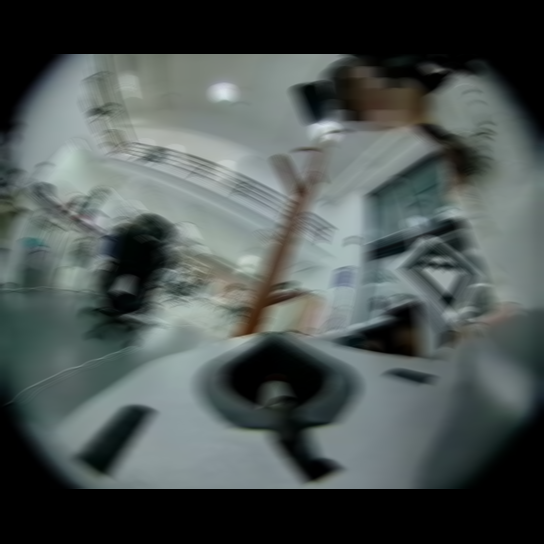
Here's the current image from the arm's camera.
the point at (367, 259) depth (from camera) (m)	2.4
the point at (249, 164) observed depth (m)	3.3
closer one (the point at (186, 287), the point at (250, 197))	point at (250, 197)
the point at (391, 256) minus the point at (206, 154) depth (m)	-0.8
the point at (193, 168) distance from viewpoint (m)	2.6
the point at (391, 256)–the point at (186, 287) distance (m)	6.5
